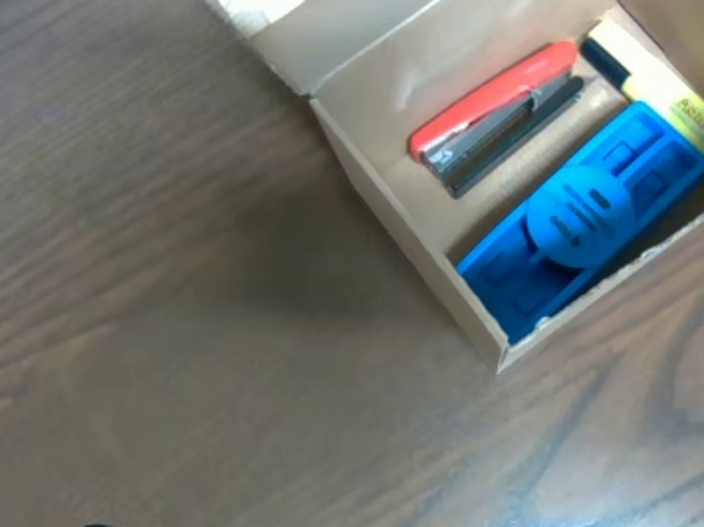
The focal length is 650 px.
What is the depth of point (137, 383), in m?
0.357
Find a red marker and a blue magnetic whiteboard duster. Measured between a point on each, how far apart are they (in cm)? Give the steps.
Red marker: pixel (552, 60), depth: about 34.5 cm
Blue magnetic whiteboard duster: pixel (542, 256), depth: about 32.2 cm
Gap across the image: about 10.9 cm
Depth gap = 34.5 - 32.2 = 2.3 cm
Straight-line distance = sqrt(gap across the image^2 + depth gap^2) = sqrt(10.9^2 + 2.3^2) = 11.1 cm
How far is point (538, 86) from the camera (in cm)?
34.6
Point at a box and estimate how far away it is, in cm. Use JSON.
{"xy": [379, 46], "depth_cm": 26.3}
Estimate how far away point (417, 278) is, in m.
0.353
